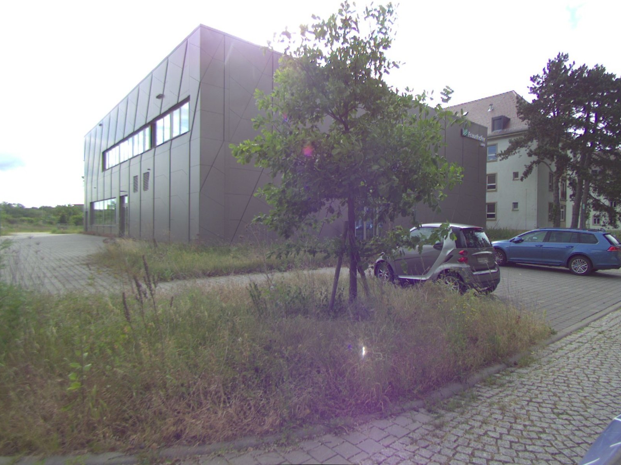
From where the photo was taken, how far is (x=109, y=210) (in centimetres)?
3197

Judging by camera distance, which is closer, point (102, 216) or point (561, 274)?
point (561, 274)

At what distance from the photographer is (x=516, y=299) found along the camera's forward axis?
8.11 meters

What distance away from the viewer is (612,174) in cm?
3595

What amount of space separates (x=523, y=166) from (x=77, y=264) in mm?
45394

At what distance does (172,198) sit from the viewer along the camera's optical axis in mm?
20292

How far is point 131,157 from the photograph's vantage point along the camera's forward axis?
86.4 ft

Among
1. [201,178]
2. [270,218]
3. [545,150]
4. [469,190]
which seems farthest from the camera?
[545,150]

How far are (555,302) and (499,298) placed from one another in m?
1.04

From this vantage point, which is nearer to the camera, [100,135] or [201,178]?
[201,178]

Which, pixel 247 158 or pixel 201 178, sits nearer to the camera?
pixel 247 158

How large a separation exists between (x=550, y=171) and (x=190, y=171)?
42.5m

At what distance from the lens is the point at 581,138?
3445 centimetres

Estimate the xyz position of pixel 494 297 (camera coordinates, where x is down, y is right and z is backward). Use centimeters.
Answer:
(135, 395, -824)

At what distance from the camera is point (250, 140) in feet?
16.3

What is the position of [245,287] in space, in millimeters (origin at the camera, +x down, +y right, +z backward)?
(1029, -1271, -7487)

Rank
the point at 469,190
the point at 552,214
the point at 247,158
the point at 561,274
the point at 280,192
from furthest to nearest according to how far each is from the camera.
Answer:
the point at 552,214 → the point at 469,190 → the point at 561,274 → the point at 280,192 → the point at 247,158

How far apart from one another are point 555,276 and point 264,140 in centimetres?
1065

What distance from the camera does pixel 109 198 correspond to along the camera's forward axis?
3208cm

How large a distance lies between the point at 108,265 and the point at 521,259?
13698 mm

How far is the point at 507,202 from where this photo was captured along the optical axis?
45.0 m

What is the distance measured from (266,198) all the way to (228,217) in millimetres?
12108

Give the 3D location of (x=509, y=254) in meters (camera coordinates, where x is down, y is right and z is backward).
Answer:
(0.76, 7.27, -13.97)
